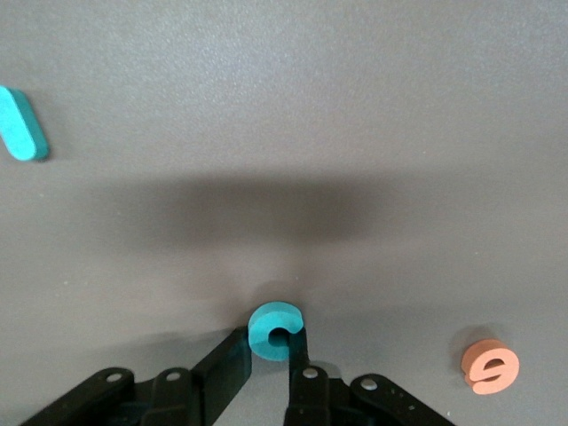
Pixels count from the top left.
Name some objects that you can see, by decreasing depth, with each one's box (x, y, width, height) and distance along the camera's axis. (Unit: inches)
1. orange foam letter e: [462, 339, 57, 56], 6.4 in
2. blue foam piece: [248, 302, 56, 59], 5.6 in
3. blue foam piece: [0, 86, 49, 76], 4.6 in

